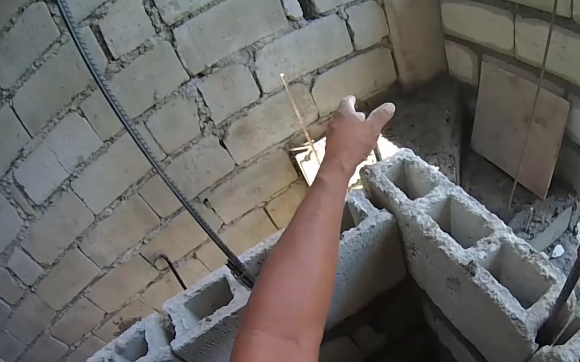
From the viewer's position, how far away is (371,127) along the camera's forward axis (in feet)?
1.478

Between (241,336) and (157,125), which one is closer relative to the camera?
(241,336)

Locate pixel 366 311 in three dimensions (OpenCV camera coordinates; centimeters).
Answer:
(13.6, 24.2, 58.7)

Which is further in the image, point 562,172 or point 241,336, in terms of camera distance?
point 562,172

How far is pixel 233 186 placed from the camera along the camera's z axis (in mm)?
1461

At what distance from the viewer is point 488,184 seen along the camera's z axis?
1194 mm

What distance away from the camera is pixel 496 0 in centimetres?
91.7

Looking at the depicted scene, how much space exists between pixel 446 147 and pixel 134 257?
139.1 centimetres

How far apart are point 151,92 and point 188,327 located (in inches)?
37.45

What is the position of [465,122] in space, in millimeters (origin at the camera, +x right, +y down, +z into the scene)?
(744, -277, 1332)

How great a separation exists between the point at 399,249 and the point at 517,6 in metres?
0.952

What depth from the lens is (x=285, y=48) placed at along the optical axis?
1250 millimetres

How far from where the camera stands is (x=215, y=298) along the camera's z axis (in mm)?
503

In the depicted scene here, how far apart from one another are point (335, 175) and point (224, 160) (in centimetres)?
103.6

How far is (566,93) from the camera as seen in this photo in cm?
82.4

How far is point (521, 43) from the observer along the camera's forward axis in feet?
3.007

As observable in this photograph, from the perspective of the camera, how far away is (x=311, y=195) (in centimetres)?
39.9

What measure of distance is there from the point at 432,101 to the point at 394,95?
0.206 m

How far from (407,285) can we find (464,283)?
9.13 inches

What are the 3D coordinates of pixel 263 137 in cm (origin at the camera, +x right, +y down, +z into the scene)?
(-11.3, -17.8, 139.8)
